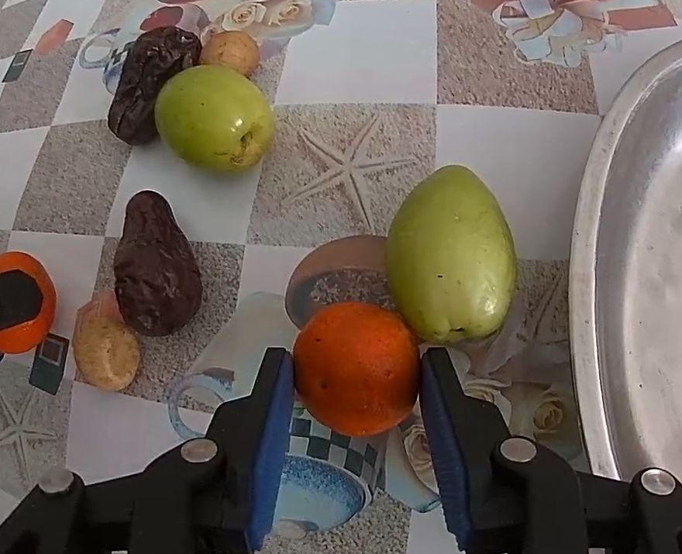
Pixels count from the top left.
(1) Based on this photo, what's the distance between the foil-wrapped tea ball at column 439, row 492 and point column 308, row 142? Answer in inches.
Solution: Not visible.
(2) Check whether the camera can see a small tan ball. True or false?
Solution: True.
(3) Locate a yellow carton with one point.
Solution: Not found.
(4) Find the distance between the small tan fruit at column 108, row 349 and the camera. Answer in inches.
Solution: 6
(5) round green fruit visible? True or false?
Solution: True.
